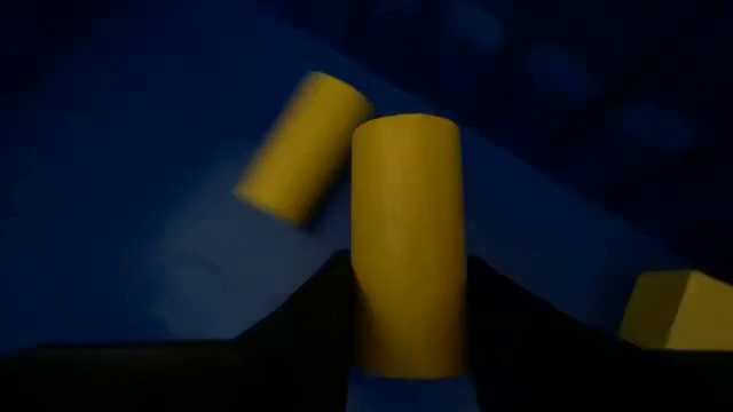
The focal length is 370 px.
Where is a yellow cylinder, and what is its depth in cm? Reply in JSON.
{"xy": [408, 238], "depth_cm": 8.9}
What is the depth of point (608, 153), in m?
0.13
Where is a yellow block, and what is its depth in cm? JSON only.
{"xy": [678, 318], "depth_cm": 11.8}
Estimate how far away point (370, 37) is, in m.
0.16
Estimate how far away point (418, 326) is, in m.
0.09
